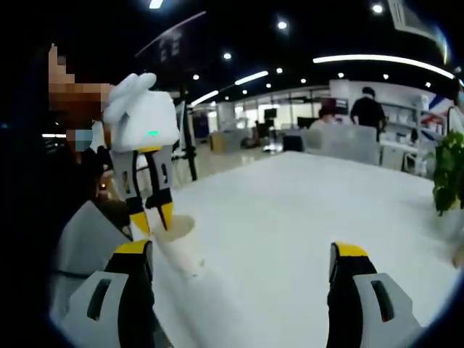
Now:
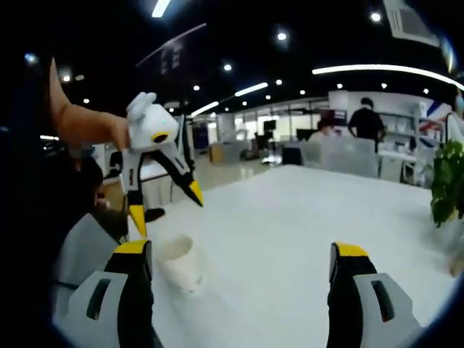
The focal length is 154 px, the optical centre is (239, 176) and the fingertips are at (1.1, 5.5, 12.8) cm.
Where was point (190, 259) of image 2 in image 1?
[193, 242]
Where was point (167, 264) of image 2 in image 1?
[170, 246]
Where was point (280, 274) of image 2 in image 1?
[283, 259]
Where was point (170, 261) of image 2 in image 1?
[173, 242]
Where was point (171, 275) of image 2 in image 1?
[174, 257]
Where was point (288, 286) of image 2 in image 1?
[290, 272]
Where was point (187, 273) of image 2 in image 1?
[190, 256]
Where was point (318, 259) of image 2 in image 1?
[319, 248]
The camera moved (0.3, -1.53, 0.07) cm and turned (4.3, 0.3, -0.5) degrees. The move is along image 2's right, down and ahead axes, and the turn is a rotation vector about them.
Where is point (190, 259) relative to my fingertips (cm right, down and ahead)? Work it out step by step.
In image 1: (193, 242)
Lens distortion: too large to triangulate
Estimated depth ≈ 20.2 cm
Right of the camera ≈ -7.5 cm
Down from the camera ≈ 12.8 cm
Offset = (right, down, depth) - fingertips = (-7.5, 12.8, 20.2) - (1.1, 5.5, 12.8) = (-8.6, 7.3, 7.4) cm
Would the fingertips close on that exact spot? no
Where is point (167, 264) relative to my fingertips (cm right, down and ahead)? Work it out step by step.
In image 1: (170, 246)
Lens distortion: too large to triangulate
Estimated depth ≈ 18.4 cm
Right of the camera ≈ -10.8 cm
Down from the camera ≈ 13.2 cm
Offset = (right, down, depth) - fingertips = (-10.8, 13.2, 18.4) - (1.1, 5.5, 12.8) = (-11.9, 7.7, 5.6) cm
Would the fingertips close on that exact spot? no
